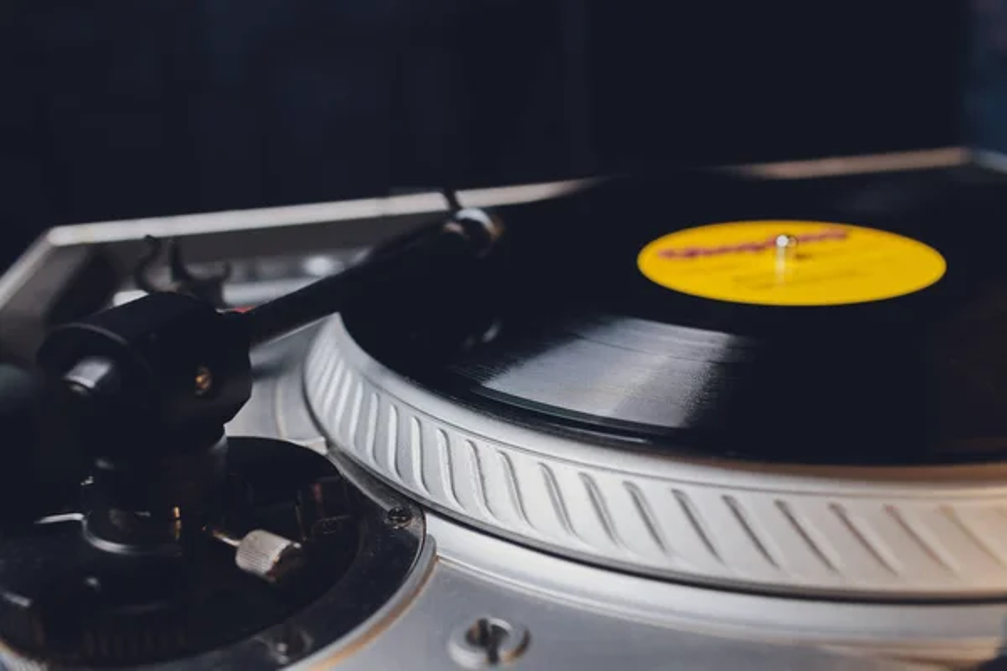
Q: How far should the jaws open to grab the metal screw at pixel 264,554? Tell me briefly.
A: My estimate is 1.1 centimeters.
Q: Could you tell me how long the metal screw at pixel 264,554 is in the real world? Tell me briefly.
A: Around 2.3 centimeters long.
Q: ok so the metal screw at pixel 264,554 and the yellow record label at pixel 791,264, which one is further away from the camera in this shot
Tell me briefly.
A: The yellow record label sits farther back.
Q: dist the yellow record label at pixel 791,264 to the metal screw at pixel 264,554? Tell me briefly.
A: It comes to 21.9 centimeters.
